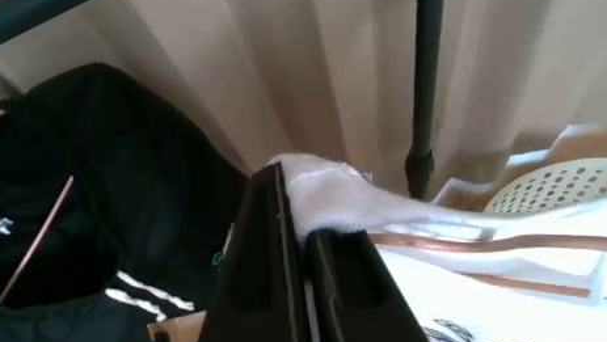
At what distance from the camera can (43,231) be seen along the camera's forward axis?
40.0 cm

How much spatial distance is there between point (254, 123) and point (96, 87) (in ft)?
1.12

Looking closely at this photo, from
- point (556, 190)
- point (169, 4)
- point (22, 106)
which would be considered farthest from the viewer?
point (556, 190)

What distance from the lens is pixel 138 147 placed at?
1.553 ft

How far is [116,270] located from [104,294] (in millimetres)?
25

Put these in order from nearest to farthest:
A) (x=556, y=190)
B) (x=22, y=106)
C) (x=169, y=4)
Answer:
(x=22, y=106), (x=169, y=4), (x=556, y=190)

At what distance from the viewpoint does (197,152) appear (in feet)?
1.87

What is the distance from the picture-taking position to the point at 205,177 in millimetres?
588

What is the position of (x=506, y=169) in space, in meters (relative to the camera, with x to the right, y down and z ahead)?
(0.530, -0.001, 1.182)

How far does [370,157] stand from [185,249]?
52.7 cm

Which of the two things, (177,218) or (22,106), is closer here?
(22,106)

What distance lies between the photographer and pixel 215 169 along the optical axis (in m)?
0.61

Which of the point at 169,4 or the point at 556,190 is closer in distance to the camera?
the point at 169,4

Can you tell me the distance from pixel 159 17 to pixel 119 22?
4.6 centimetres

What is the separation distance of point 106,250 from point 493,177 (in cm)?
112.3

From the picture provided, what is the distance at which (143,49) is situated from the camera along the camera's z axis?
517 millimetres

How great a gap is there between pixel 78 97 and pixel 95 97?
1.9cm

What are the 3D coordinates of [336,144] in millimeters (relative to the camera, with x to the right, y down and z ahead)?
(63, -52, 890)

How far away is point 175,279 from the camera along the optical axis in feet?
1.75

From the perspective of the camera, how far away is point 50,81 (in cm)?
38.8

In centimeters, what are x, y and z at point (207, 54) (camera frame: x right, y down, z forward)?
(-13.1, -15.7, 57.4)

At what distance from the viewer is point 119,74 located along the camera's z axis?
45.8 cm

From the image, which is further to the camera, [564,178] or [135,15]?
[564,178]
